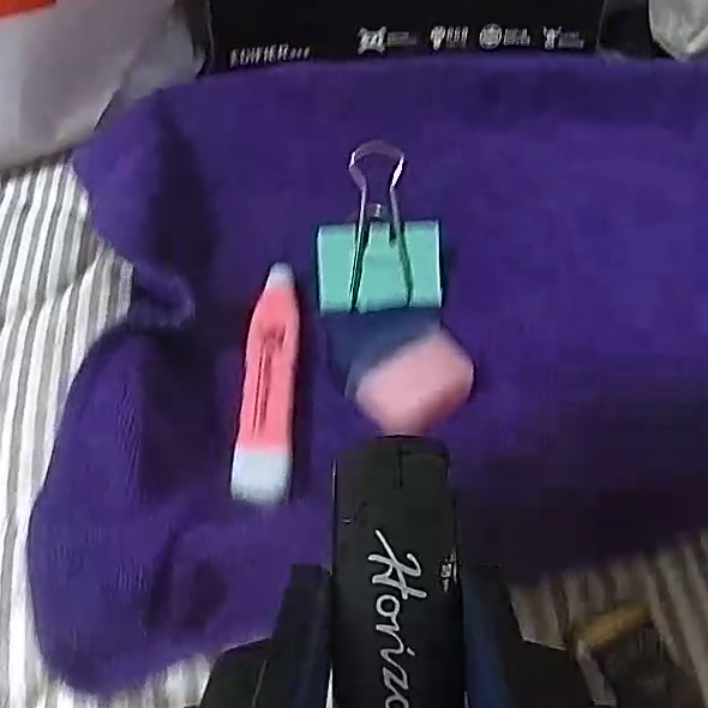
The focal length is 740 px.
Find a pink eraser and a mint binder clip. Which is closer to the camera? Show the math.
Pink eraser: pixel (413, 382), depth: about 21.2 cm
Mint binder clip: pixel (381, 267), depth: about 24.5 cm
Comparison: 21.2 < 24.5
Closer: pink eraser
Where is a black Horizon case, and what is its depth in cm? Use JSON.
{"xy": [402, 670], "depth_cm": 10.8}
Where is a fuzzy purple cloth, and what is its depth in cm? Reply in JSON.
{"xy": [583, 407], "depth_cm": 22.9}
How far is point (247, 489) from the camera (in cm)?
19.4
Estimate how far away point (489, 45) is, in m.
0.357
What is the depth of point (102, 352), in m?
0.190
